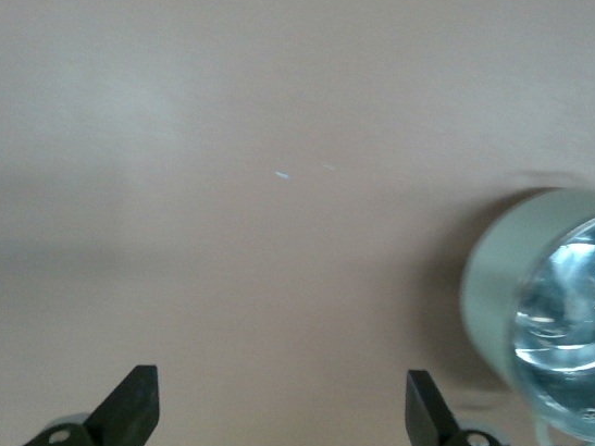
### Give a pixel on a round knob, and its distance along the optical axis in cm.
not in frame

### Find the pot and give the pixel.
(578, 314)

